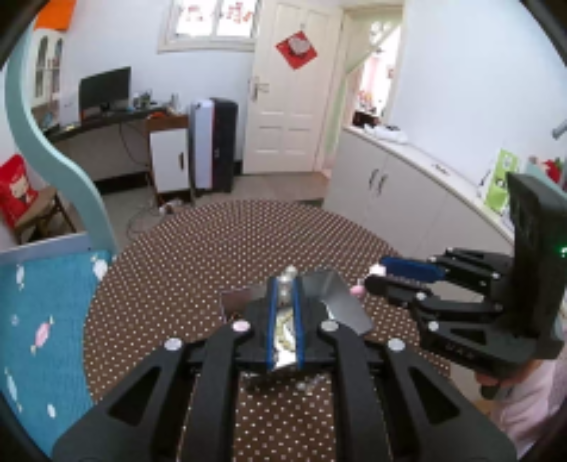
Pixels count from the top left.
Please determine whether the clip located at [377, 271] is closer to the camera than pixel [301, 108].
Yes
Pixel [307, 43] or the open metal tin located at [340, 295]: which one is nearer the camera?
open metal tin located at [340, 295]
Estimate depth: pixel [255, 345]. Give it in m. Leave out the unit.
0.07
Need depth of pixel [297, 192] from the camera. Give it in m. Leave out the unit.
2.09
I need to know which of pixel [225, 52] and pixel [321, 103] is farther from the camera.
pixel [321, 103]
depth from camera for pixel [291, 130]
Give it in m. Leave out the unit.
2.09
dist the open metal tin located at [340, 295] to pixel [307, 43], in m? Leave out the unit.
2.24
